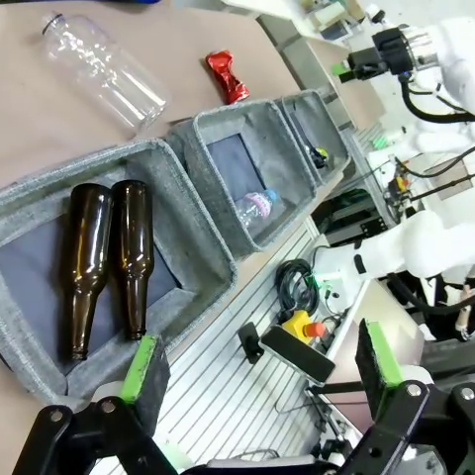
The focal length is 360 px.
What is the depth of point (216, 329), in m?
0.725
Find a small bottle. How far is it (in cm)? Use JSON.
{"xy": [253, 207], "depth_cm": 61.4}
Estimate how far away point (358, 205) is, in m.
2.627
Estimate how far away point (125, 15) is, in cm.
59.4
